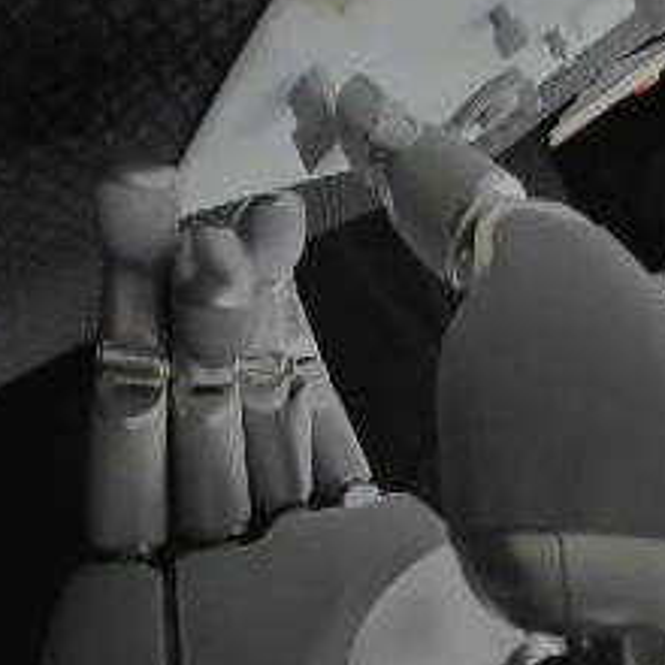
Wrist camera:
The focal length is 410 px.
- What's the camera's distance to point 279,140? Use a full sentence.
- From the viewpoint of this photo, point 279,140 is 16.5 centimeters away.
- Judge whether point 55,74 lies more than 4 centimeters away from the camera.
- Yes
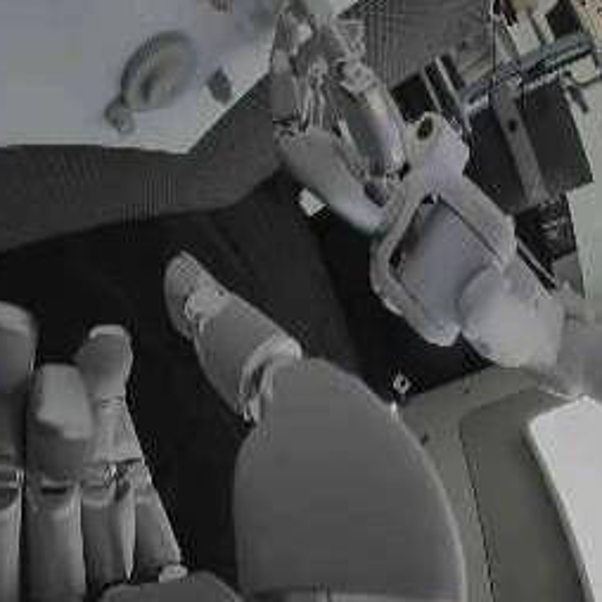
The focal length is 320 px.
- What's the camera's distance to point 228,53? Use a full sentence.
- From the viewpoint of this photo, point 228,53 is 25.9 centimeters away.
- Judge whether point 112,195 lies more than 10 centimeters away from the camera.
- Yes
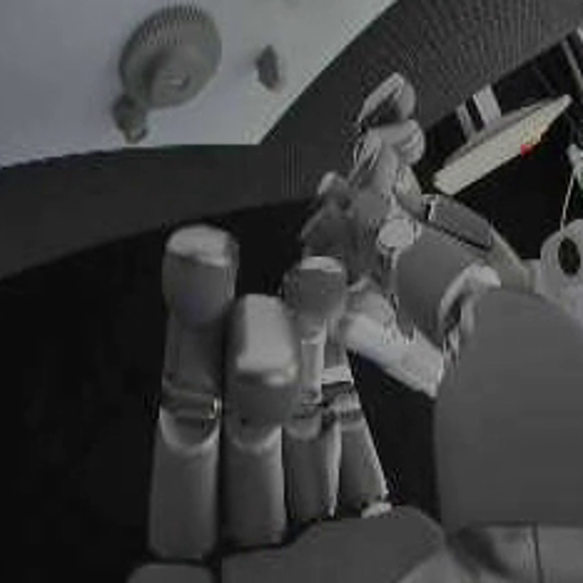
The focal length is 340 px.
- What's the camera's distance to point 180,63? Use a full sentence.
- From the viewpoint of this photo, point 180,63 is 17.7 centimeters away.
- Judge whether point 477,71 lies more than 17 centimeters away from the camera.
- Yes
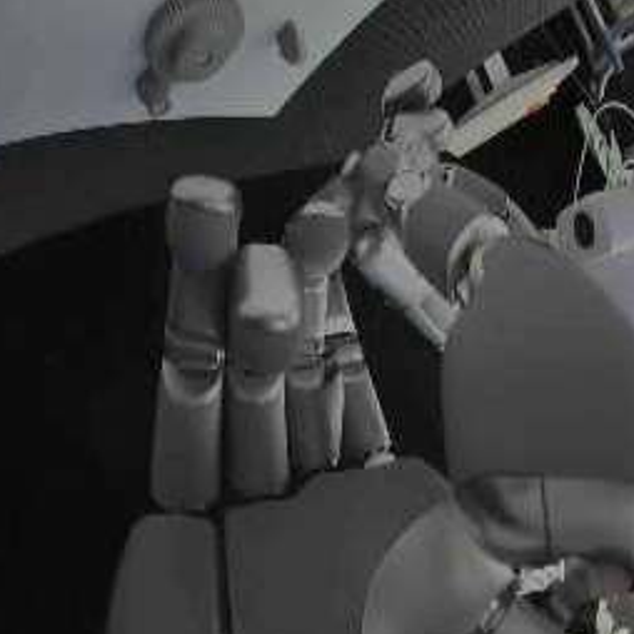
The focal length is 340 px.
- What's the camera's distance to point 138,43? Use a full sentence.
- From the viewpoint of this photo, point 138,43 is 15.4 centimeters away.
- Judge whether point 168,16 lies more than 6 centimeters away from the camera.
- Yes
